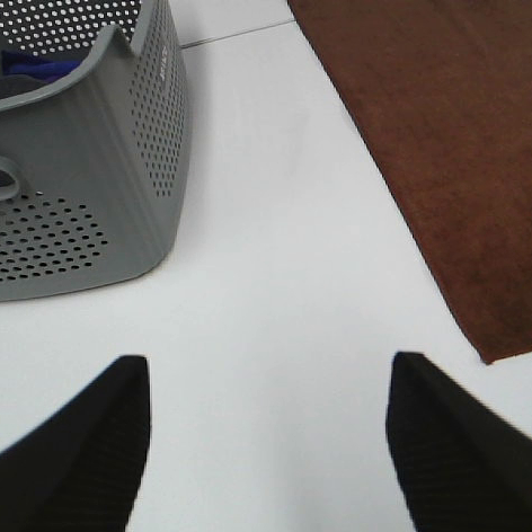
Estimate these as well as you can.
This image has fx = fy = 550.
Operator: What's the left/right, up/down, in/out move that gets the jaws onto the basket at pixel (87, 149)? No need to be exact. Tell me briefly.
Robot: 11 centimetres left, 0 centimetres up and 25 centimetres forward in the hand's frame.
